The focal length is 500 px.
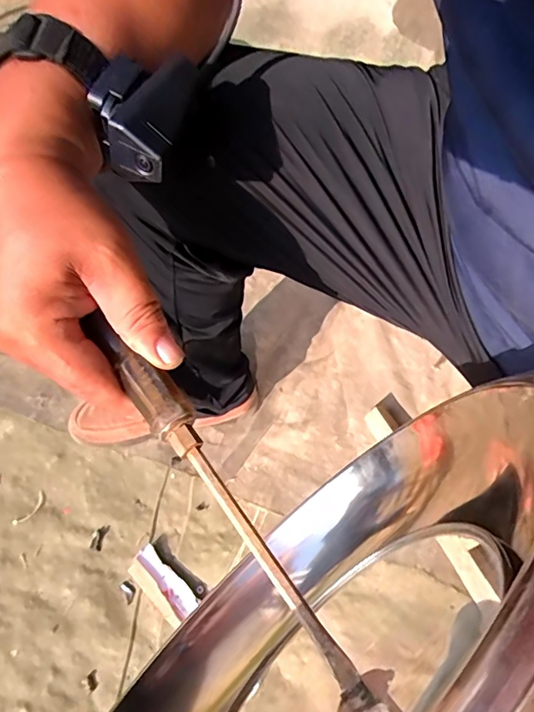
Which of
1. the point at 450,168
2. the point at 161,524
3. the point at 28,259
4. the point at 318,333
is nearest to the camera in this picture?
the point at 28,259

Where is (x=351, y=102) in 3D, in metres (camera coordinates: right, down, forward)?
(0.058, -0.173, 0.342)

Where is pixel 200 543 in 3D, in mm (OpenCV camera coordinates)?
(-84, 237, 633)

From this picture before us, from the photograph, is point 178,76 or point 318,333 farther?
point 318,333

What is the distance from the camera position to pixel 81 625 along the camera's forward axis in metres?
0.582

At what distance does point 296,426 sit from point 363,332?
0.213 m

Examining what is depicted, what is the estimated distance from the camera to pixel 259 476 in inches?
26.81

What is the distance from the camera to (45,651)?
56.4 cm

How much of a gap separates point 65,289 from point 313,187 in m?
0.191

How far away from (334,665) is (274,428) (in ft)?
1.639

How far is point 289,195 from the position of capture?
1.131 ft

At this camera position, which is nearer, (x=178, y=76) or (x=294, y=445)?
(x=178, y=76)

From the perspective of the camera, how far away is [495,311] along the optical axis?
0.271 metres

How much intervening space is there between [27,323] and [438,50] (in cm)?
128.7

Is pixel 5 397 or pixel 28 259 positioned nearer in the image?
pixel 28 259

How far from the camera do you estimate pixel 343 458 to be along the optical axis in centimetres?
68.0

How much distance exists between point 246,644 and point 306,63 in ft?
1.172

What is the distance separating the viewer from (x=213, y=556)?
0.622 metres

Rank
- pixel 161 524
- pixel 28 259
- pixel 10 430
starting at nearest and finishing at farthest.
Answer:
pixel 28 259
pixel 161 524
pixel 10 430

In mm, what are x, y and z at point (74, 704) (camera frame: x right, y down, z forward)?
(-206, 373, 537)

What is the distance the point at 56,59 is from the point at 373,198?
0.206 metres

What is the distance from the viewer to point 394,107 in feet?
1.137

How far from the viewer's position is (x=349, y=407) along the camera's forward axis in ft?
2.385
